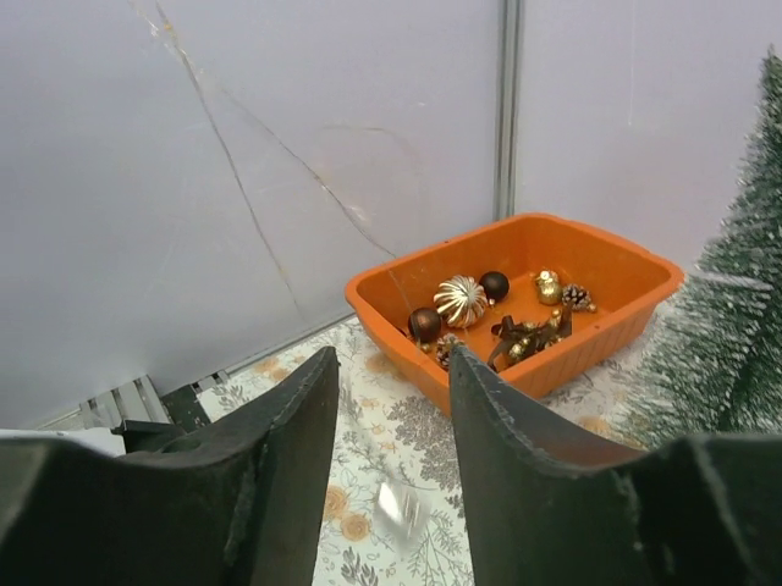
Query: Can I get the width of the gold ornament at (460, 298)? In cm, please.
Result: 7.2 cm
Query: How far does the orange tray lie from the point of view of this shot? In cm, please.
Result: 66.5 cm
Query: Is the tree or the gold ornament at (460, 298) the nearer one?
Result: The tree
